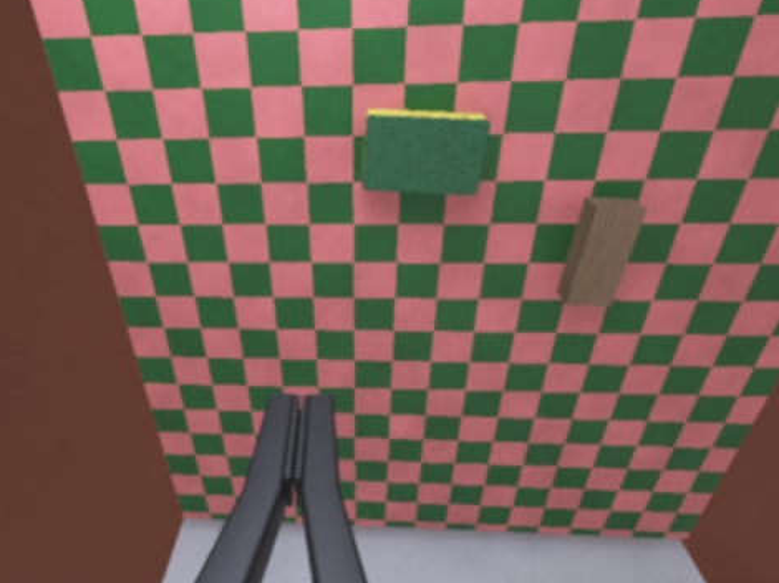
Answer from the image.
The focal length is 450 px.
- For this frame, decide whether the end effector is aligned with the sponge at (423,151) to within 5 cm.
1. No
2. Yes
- 1
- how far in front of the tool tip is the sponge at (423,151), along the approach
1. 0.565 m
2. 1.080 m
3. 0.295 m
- 3
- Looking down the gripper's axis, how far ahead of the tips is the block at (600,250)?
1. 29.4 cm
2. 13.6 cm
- 1
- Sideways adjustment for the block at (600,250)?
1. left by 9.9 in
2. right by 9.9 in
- 2
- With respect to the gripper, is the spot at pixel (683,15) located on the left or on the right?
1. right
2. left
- 1
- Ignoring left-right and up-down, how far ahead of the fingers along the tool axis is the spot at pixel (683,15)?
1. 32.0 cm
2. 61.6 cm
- 1
